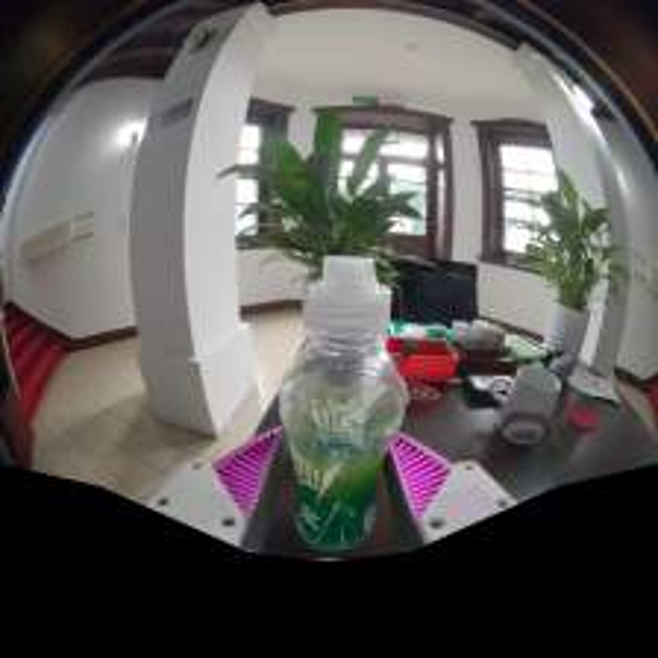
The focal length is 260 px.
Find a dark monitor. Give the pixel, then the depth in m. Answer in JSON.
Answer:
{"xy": [436, 289], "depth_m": 0.962}

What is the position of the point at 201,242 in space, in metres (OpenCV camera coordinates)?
(-0.586, -0.386, 1.013)

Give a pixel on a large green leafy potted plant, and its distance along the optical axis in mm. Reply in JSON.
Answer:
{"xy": [330, 201], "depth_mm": 442}

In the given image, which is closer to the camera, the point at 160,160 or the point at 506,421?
the point at 506,421

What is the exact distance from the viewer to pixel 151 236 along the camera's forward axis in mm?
894

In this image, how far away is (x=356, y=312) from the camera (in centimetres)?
8.4

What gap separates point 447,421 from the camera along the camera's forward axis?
1.102 feet

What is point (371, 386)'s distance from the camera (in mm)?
85

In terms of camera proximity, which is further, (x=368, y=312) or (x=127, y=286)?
(x=127, y=286)

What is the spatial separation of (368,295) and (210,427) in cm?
130.7

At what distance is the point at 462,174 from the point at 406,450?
3.635m

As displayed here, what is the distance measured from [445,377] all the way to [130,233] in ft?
4.592

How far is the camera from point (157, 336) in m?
1.055

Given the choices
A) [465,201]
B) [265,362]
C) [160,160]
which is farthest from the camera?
[465,201]

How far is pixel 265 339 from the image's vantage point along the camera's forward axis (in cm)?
243.1

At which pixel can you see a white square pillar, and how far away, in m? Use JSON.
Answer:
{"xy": [201, 236], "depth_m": 1.004}

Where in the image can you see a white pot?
[565,330]

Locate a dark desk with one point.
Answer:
(603,442)

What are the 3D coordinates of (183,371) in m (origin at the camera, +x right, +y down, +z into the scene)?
(-0.686, 0.205, 1.046)

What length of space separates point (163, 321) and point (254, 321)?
1.942 meters

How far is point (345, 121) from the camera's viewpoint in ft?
9.198

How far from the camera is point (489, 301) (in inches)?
118.69

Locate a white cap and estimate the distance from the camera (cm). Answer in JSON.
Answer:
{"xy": [348, 301], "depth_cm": 8.4}
